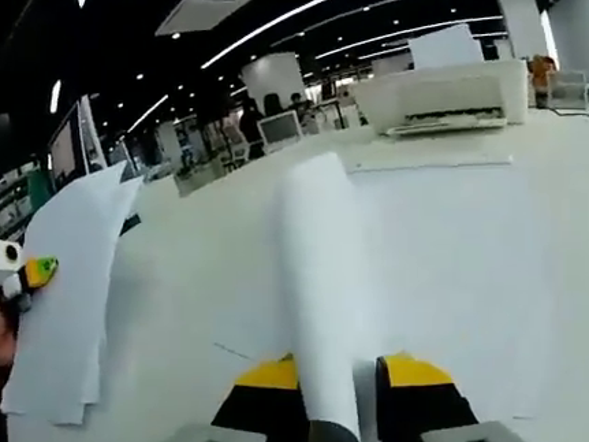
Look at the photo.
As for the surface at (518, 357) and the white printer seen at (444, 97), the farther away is the white printer seen at (444, 97).
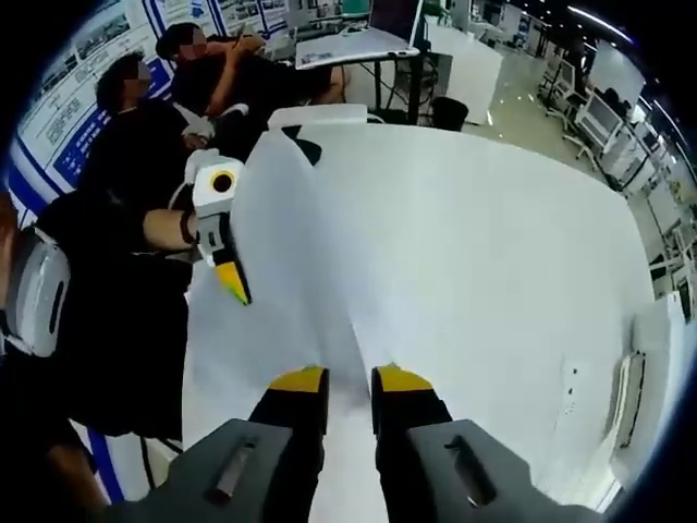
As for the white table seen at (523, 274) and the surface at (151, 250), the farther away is the surface at (151, 250).
